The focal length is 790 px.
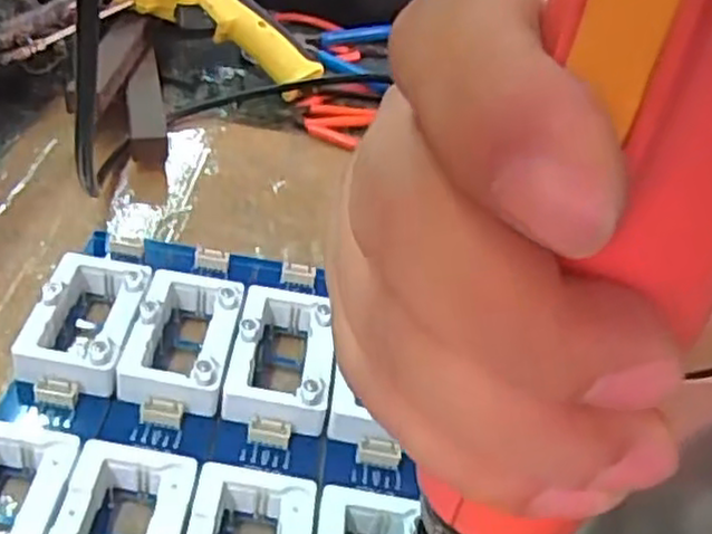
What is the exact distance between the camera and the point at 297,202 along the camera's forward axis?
16.54 inches

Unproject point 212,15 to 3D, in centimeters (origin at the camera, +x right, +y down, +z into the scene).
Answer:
(-9.4, -16.5, 49.6)

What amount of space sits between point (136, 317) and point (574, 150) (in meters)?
0.24

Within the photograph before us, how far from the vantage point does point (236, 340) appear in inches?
12.41

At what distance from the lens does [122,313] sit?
0.32 meters

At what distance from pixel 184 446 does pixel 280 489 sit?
0.156 ft

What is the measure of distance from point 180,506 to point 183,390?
48 millimetres

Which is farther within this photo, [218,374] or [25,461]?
[218,374]

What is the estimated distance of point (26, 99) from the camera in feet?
1.52

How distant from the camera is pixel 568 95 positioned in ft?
0.34

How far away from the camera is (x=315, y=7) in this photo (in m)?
0.60

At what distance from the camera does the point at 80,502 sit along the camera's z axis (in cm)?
25.4

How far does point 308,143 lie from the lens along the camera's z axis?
1.547ft

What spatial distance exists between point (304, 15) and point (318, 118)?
151 millimetres

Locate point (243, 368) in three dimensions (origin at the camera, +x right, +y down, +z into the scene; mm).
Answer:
(-44, 39, 306)

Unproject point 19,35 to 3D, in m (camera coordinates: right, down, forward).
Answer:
(-0.194, -0.133, 0.427)

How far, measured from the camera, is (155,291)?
0.33m

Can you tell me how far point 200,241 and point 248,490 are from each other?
15.1 cm

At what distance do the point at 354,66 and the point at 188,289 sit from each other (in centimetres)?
27.8
